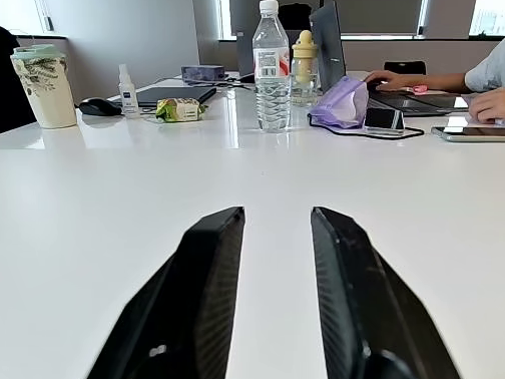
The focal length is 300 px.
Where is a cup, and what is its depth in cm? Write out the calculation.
Position in the image: (45, 85)
Endpoints: (36, 44), (50, 128)
Apparent span = √((50 − 36)² + (128 − 44)²) = 85 px
True span ≈ 15.6 cm
Depth = focal length × true span ÷ apparent span = 300 × 15.6 ÷ 85 = 55.1 cm
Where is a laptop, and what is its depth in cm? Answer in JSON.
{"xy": [330, 45], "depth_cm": 76.6}
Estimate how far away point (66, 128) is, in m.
0.646
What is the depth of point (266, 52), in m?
0.540
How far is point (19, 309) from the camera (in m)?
0.206
